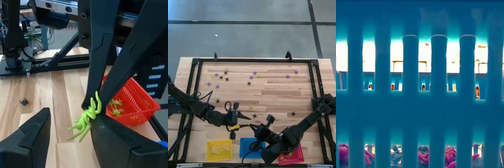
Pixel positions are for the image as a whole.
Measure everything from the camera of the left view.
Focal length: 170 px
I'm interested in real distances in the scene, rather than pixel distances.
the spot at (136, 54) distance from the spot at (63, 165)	11.3 in
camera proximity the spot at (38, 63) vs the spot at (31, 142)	The spot at (31, 142)
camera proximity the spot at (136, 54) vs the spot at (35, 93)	The spot at (136, 54)
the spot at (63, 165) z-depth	12.6 in
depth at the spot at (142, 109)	17.0 in
